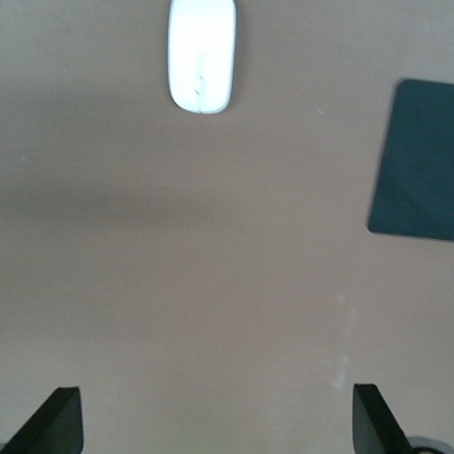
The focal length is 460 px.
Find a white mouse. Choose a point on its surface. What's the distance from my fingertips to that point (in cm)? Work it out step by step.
Where the fingertips would meet: pixel (219, 393), depth ≈ 16.4 cm
White mouse: pixel (203, 11), depth ≈ 41.4 cm
Ahead = object depth - fingertip depth = 41.4 - 16.4 = 25.0 cm
Right of the fingertips ≈ -3.0 cm
Down from the fingertips ≈ -25.2 cm
Total distance = √(ahead² + right² + down²) = √(25.0² + (-3.0)² + (-25.2)²) = 35.6 cm
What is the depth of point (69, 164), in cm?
47.6
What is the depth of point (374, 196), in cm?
48.3
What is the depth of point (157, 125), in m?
0.46
